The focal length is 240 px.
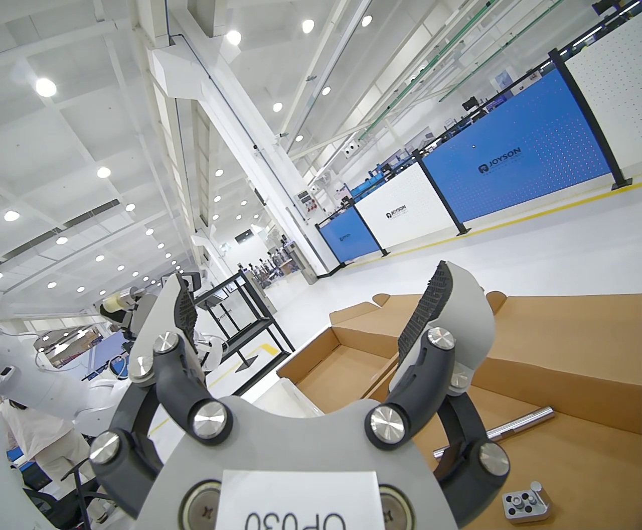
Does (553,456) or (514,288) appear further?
(514,288)

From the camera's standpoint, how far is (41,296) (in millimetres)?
4511

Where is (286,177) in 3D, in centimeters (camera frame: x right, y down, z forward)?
(-34.0, -100.2, 317.2)

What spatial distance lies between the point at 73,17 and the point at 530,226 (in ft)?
14.898

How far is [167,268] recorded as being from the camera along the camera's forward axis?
6094mm

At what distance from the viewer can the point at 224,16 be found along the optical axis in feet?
8.400

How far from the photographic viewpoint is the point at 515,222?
212.8 cm

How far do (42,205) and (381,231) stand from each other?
4836 mm

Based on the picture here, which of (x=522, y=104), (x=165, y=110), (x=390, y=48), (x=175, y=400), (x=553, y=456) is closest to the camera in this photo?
(x=175, y=400)

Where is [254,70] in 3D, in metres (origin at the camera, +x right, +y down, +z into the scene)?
(-0.861, -2.723, 3.520)

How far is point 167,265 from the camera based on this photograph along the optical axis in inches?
239.77

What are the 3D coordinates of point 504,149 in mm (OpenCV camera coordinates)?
(1700, -924, 2035)

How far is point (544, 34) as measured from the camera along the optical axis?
2.850 metres

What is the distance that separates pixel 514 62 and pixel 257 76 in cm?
386.1

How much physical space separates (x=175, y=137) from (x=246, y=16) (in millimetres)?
1796

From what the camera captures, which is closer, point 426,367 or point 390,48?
point 426,367

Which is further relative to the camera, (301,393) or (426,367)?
(301,393)

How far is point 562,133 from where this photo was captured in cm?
170.1

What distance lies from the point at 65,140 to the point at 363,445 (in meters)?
4.436

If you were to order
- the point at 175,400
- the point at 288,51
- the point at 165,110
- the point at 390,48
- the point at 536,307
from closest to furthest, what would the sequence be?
the point at 175,400, the point at 536,307, the point at 165,110, the point at 288,51, the point at 390,48

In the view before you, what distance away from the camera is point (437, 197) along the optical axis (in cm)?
265.9

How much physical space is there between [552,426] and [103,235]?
6.158 metres

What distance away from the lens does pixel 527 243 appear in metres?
1.730
